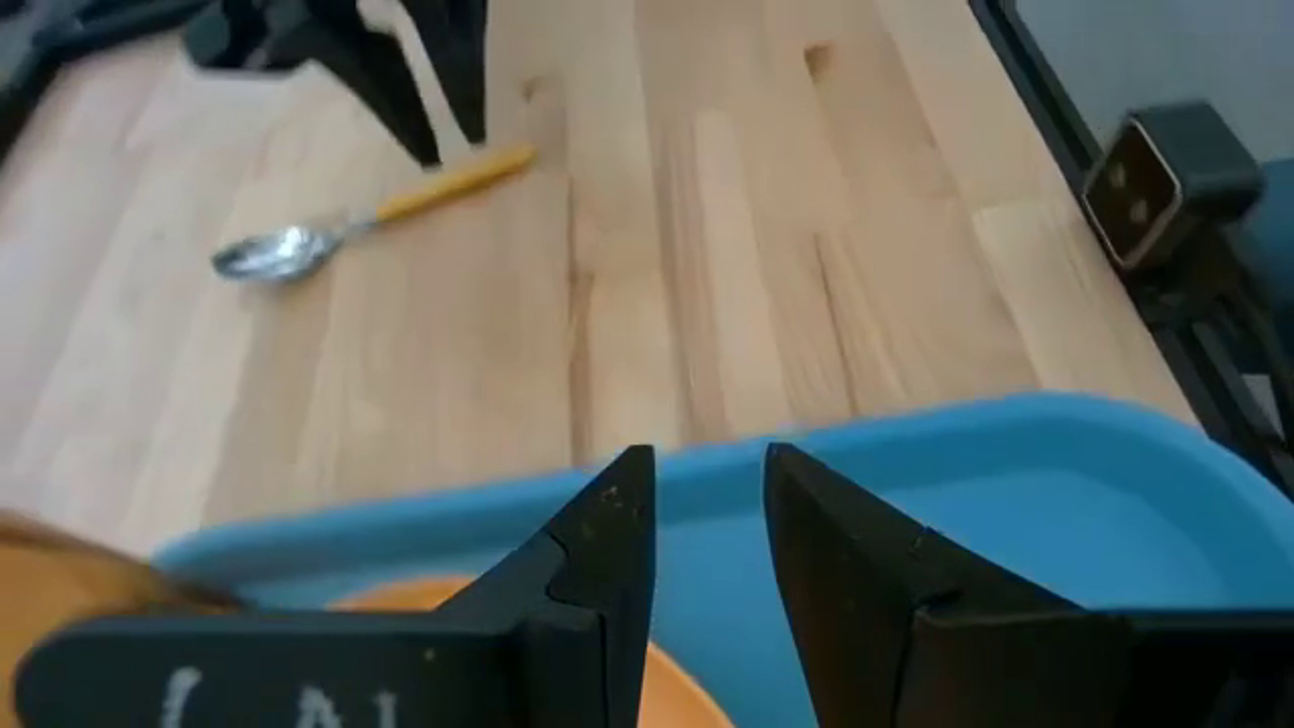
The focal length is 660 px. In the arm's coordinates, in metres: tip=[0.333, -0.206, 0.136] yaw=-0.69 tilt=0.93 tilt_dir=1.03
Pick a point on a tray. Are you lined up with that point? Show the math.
Tray: pixel (931, 506)
Where the gripper would land, going straight down: (763, 640)
Offset right in the image ≈ 0.065 m
Offset up in the image ≈ 0.042 m
Image right, in the arm's axes = (cos(yaw), sin(yaw)) = (cos(-0.69), sin(-0.69)) = (0.771, -0.637)
Image up, in the arm's axes = (-sin(yaw), cos(yaw)) = (0.637, 0.771)
Move = offset right × image right + offset up × image up = 0.065 × (0.771, -0.637) + 0.042 × (0.637, 0.771) = (0.077, -0.009) m
Goal = tip + move = (0.333, -0.206) + (0.077, -0.009) = (0.410, -0.215) m
Length of the move = √(0.077² + (-0.009)²) = 0.078 m
Lined up (within 0.02 m)? 0.078 ≥ 0.02, so no
